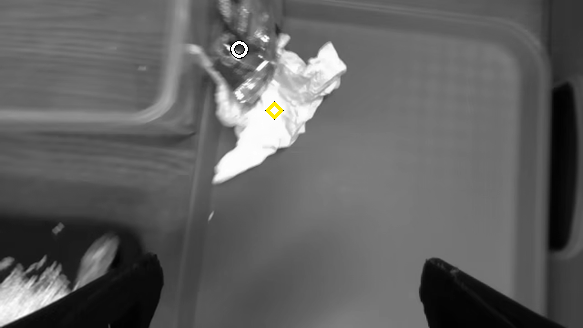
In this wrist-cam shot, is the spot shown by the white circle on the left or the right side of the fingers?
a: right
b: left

b: left

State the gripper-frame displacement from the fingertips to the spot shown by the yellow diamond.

0.014 m to the left / 0.006 m up / 0.166 m forward

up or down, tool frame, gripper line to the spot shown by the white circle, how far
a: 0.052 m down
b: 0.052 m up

b: 0.052 m up

